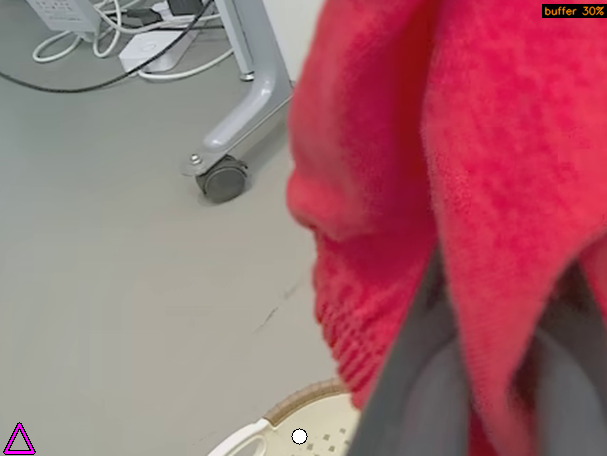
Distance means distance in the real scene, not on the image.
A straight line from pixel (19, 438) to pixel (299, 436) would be three hundred seventy-one millimetres long.
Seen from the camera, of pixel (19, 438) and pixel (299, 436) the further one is pixel (19, 438).
